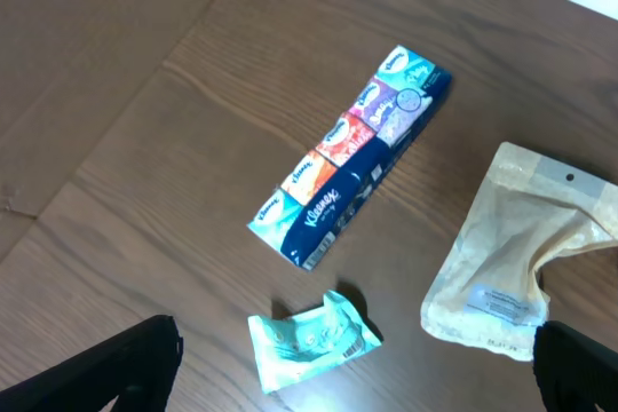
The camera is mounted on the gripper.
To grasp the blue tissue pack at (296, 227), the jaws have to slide left.
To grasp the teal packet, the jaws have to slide left.
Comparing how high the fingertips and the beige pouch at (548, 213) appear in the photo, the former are lower.
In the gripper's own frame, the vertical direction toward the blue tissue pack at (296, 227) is down.
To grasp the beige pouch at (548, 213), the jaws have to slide right.
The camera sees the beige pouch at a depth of 37.5 centimetres.
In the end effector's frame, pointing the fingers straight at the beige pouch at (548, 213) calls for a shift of 19.5 centimetres to the right and 9.9 centimetres down.
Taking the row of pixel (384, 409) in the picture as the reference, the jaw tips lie above it.
